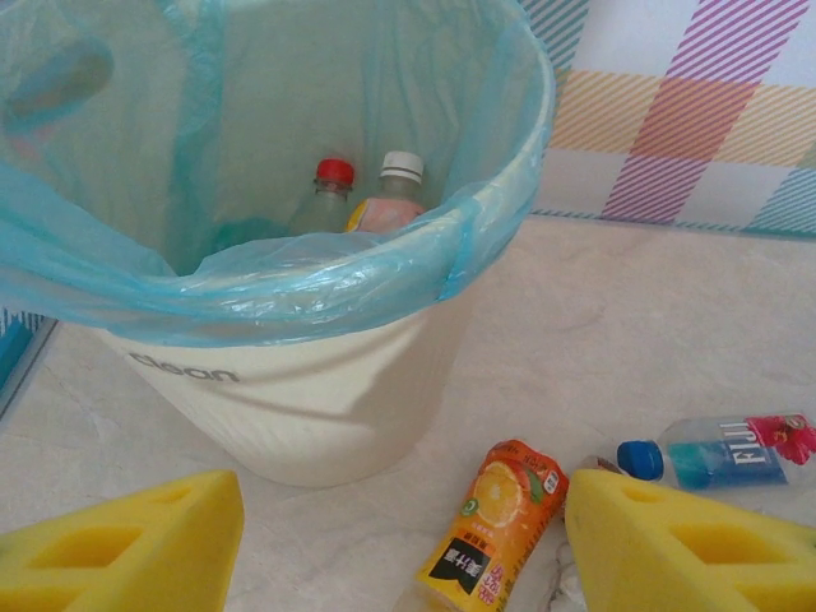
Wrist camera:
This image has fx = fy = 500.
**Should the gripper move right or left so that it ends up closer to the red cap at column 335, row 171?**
Left.

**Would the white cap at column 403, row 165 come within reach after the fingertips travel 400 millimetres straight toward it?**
Yes.

